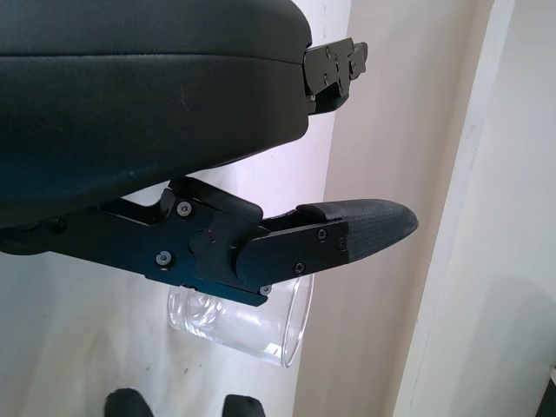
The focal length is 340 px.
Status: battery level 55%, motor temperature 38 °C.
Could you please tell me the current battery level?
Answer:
The battery level is 55%.
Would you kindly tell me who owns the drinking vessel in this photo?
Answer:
I'm sorry, but I can't tell who owns it from the photo.
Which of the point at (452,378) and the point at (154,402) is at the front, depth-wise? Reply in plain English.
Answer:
Should be the point at (154,402).
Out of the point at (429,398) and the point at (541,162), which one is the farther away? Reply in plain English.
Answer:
The point at (429,398) lies farther out.
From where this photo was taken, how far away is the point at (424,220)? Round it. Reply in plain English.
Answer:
That's 0.56 m.
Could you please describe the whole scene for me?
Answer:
A black mechanical hand with jointed fingers reaches in from the left, and a clear glass is partly hidden behind one of its fingers. The surfaces around them are plain and pale, in white and beige tones.
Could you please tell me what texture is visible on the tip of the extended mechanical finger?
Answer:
The fingertip has a texture of fine lines or ridges.
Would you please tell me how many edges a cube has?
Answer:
Twelve edges
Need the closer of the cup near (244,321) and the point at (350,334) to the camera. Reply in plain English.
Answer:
That would be the cup near (244,321).
